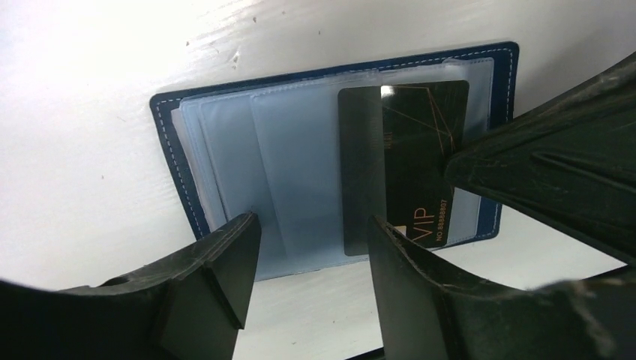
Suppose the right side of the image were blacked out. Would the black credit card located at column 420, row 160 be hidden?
yes

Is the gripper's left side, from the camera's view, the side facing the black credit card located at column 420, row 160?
no

